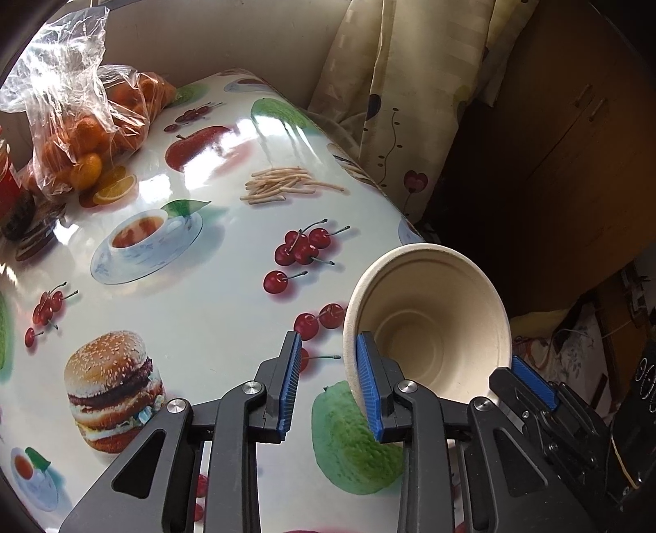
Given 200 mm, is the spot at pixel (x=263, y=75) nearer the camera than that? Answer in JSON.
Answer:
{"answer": false}
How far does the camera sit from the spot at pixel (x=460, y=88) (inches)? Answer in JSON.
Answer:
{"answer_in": 10.0}
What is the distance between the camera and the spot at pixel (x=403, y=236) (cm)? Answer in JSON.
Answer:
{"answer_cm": 22.3}
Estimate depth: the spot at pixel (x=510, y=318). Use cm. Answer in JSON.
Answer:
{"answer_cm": 70.8}
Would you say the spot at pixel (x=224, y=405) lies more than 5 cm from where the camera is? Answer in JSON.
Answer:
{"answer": true}
